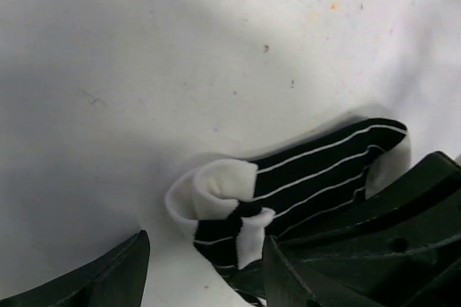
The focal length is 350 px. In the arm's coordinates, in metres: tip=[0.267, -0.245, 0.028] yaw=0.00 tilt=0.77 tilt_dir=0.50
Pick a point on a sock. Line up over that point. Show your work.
Sock: pixel (228, 203)
Where the gripper would land: (192, 233)
Gap right in the image ≈ 0.018 m
Gap up in the image ≈ 0.010 m
Image right, in the arm's axes = (cos(yaw), sin(yaw)) = (cos(0.00), sin(0.00)) = (1.000, 0.000)
Image up, in the arm's axes = (-sin(yaw), cos(yaw)) = (0.000, 1.000)
Move = gap right × image right + gap up × image up = 0.018 × (1.000, 0.000) + 0.010 × (0.000, 1.000) = (0.018, 0.010) m
Goal = tip + move = (0.267, -0.245) + (0.018, 0.010) = (0.285, -0.235) m
Length of the move = √(0.018² + 0.010²) = 0.021 m
Lined up before moving (within 0.02 m)? 0.021 ≥ 0.02, so no
